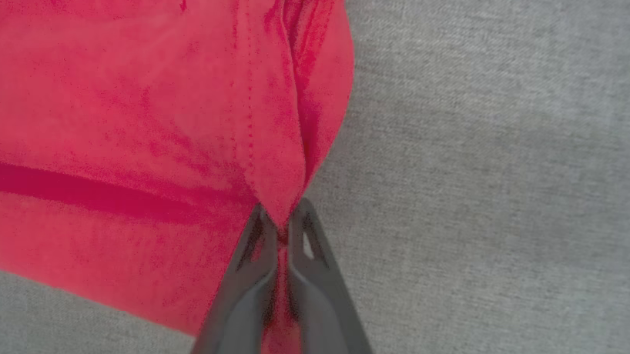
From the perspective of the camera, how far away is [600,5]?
0.415ft

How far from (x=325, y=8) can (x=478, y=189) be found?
0.260 ft

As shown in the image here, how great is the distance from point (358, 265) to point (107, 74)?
4.52 inches

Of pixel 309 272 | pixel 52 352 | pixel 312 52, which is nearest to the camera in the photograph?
pixel 309 272

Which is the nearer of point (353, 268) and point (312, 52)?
point (312, 52)

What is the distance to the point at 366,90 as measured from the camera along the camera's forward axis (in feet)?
0.43

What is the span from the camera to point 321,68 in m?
0.12

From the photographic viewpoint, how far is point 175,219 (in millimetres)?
137

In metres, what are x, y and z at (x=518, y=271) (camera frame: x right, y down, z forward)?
(0.069, 0.032, 0.142)

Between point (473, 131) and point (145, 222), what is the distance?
119mm

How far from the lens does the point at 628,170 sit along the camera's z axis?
13.5cm

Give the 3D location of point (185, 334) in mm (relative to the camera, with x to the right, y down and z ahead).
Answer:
(-54, 65, 159)

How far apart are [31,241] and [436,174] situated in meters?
0.16

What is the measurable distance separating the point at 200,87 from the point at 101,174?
0.06 meters

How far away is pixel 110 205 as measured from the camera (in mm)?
140

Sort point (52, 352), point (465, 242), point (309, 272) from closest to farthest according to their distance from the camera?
point (309, 272)
point (465, 242)
point (52, 352)

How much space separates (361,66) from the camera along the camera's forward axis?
0.429ft

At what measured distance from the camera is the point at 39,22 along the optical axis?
0.417 ft

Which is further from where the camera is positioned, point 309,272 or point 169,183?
point 169,183

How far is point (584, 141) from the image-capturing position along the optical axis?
133mm

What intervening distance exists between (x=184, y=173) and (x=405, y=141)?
0.08 meters

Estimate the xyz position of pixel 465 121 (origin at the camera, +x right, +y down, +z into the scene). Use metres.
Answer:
(0.050, -0.019, 0.133)

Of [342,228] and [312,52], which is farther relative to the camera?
[342,228]
